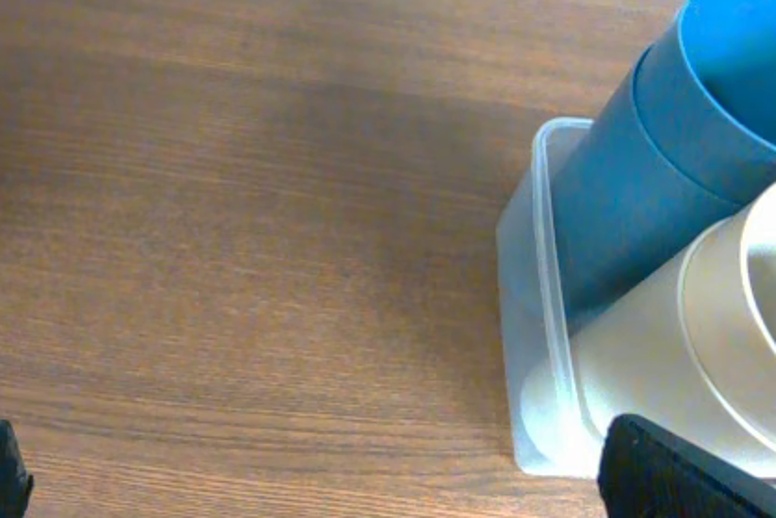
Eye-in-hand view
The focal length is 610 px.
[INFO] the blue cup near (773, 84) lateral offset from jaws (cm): right by 20
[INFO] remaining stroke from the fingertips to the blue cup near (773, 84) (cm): 20
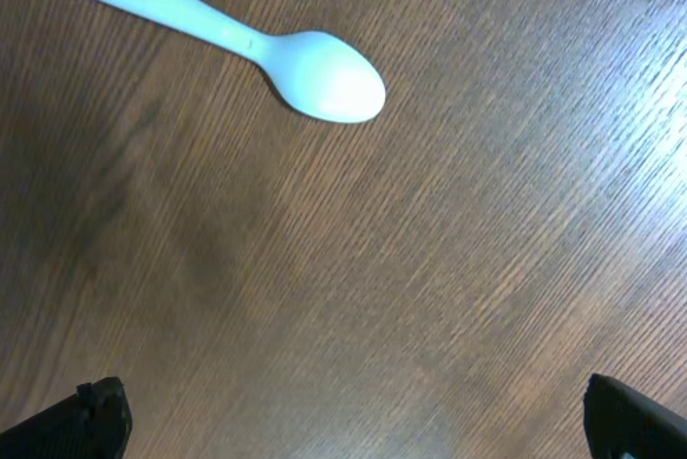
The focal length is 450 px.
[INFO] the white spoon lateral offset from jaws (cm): left by 1
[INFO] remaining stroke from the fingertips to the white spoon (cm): 13
